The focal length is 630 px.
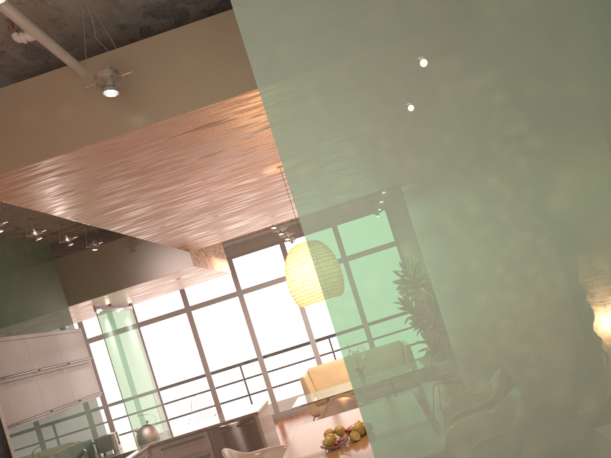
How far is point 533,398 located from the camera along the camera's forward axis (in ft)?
5.97

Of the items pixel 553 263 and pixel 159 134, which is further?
pixel 159 134

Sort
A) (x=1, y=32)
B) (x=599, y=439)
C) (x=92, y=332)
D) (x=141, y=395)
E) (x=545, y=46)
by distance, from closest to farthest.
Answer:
(x=599, y=439) < (x=545, y=46) < (x=1, y=32) < (x=141, y=395) < (x=92, y=332)

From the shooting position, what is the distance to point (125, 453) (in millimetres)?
6387

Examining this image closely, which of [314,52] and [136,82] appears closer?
[314,52]

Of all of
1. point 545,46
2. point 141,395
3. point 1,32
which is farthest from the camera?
point 141,395

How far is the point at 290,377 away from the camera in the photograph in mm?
11466

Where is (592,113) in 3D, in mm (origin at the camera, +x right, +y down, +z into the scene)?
(849, -339, 1896)

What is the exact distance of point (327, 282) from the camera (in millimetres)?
1907

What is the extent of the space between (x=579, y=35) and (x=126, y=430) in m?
11.4

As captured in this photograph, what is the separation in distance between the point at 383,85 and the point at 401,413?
986 mm

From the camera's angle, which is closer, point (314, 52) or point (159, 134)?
point (314, 52)

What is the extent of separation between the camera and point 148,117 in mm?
3110

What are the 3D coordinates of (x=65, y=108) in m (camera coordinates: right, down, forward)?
(-1.15, -0.57, 3.15)

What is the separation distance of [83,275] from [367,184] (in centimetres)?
621

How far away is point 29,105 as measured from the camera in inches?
125

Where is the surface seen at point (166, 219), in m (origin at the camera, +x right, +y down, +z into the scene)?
(-1.14, -0.07, 5.27)

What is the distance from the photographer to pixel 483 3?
6.43ft

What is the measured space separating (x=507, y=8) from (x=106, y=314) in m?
7.56

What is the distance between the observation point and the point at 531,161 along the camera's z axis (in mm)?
1895

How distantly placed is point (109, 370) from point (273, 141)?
907cm

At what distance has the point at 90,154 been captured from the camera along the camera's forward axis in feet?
10.7

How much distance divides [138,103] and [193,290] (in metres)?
8.94
